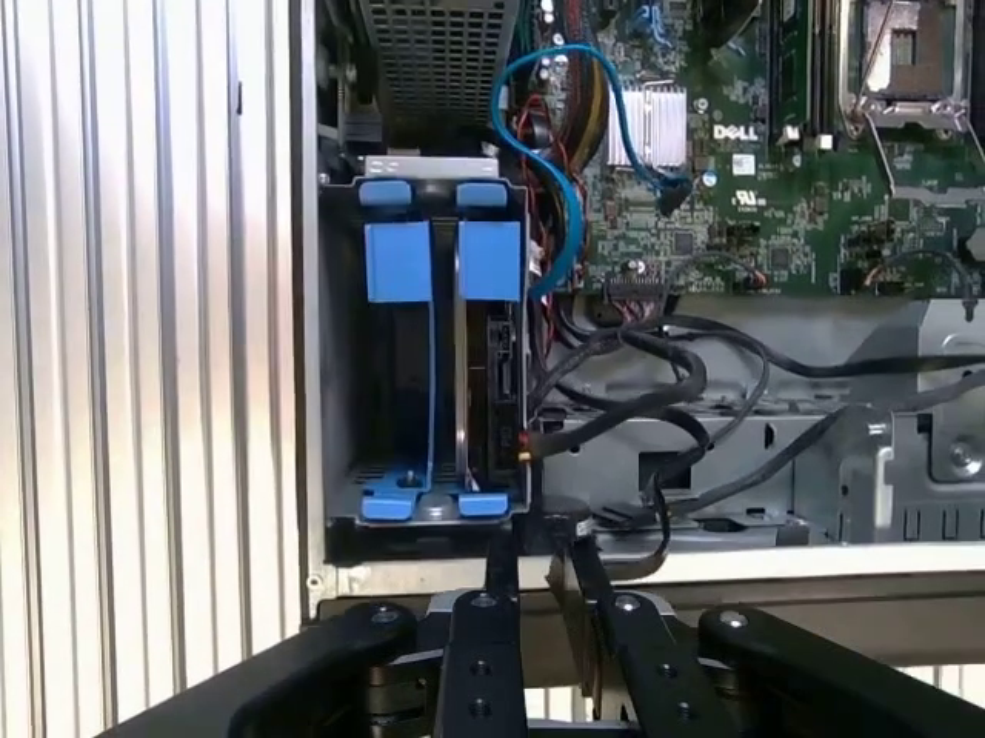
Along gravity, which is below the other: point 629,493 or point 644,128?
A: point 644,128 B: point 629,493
A
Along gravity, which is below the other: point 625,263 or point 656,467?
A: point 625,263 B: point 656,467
A
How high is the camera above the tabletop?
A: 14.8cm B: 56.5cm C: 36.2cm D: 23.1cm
C
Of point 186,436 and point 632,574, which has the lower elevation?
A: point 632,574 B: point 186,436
B
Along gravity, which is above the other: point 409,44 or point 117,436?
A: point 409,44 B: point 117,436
A
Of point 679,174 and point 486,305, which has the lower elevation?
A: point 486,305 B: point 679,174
B
